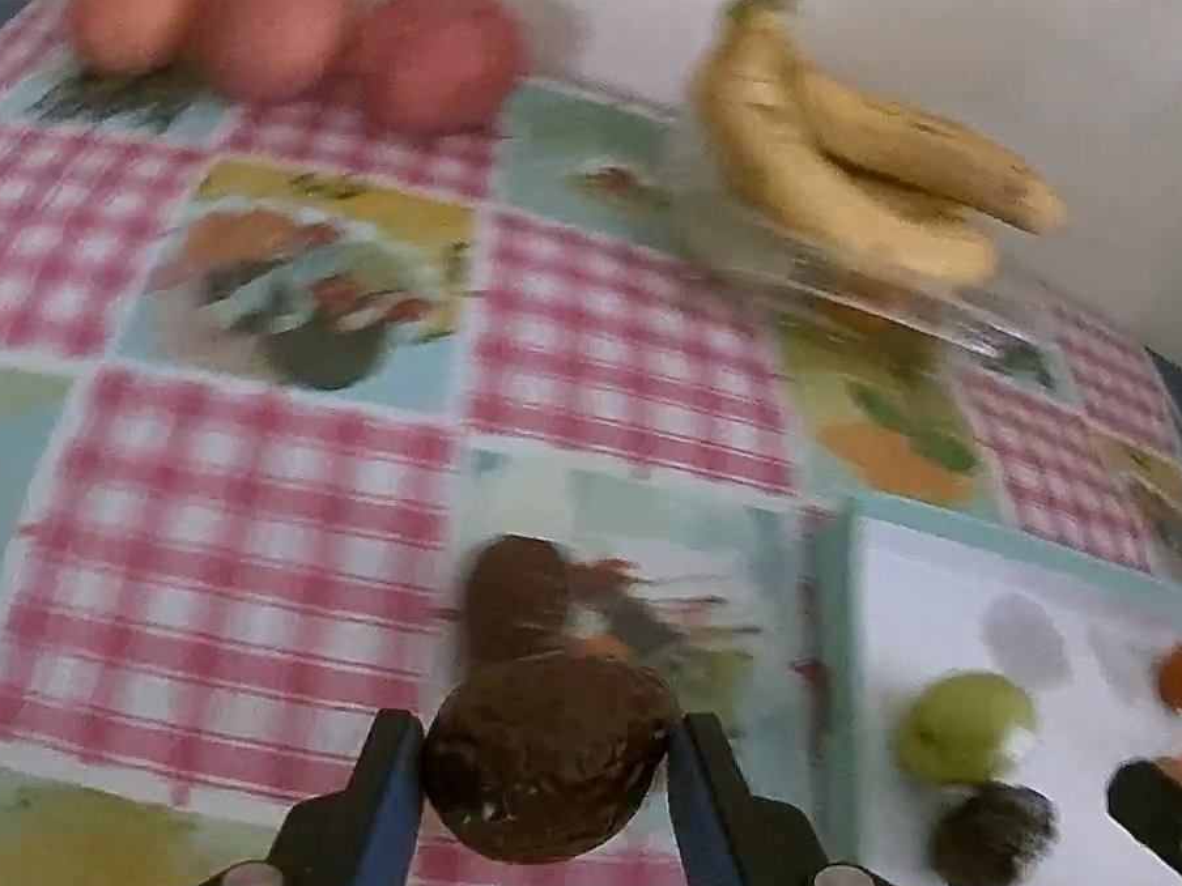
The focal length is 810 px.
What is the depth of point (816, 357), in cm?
32.9
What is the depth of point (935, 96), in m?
0.37
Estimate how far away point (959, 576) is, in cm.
28.4
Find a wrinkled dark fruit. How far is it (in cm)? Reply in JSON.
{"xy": [540, 753], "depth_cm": 10.9}
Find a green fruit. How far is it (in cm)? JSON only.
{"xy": [962, 735], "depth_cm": 21.3}
